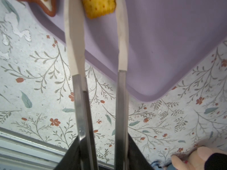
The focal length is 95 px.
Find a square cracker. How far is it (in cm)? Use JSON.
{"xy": [99, 7], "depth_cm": 10.0}
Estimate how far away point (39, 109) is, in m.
0.160
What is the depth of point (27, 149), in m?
0.197
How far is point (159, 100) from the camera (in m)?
0.185
